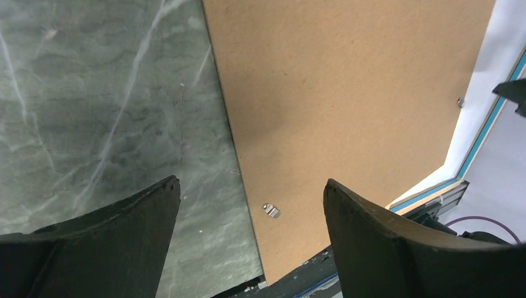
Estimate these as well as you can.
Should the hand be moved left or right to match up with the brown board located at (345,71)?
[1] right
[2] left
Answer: 1
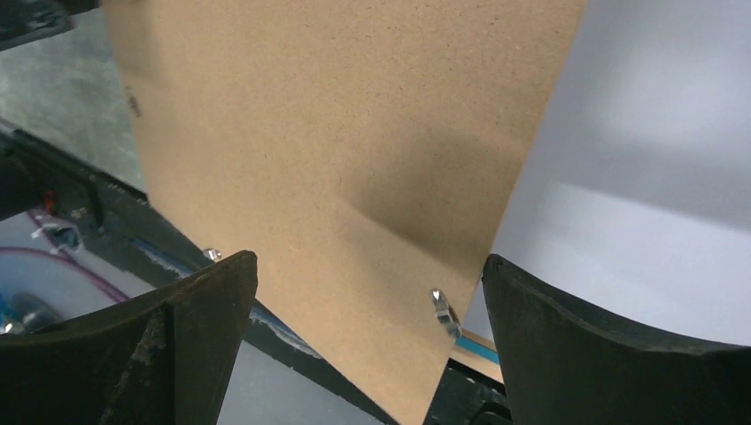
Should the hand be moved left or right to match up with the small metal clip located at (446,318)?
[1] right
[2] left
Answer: 1
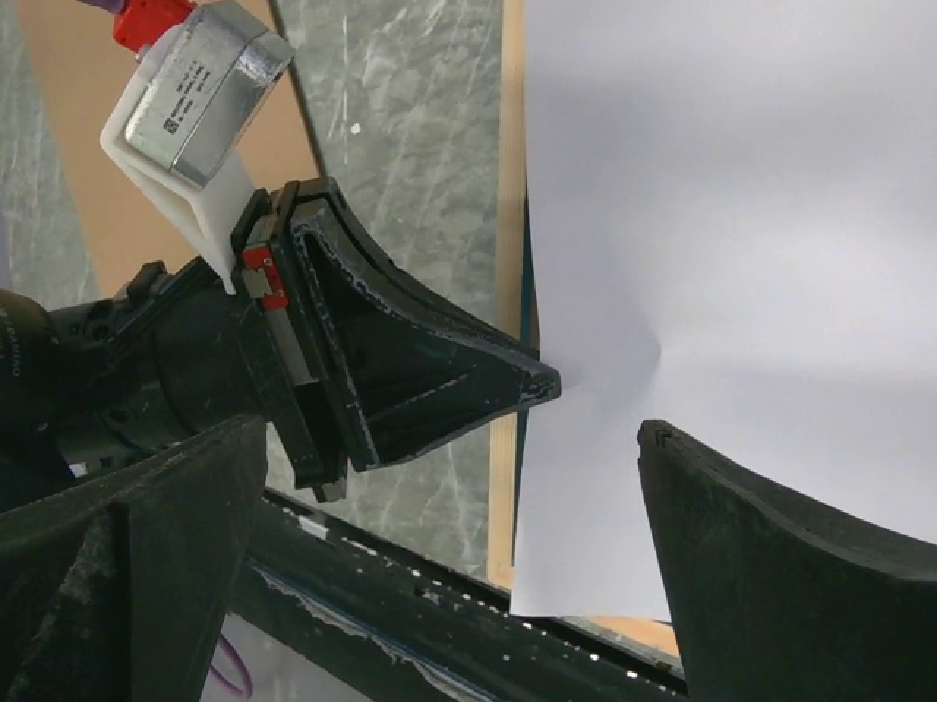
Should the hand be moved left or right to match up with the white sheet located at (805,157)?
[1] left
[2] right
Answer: 2
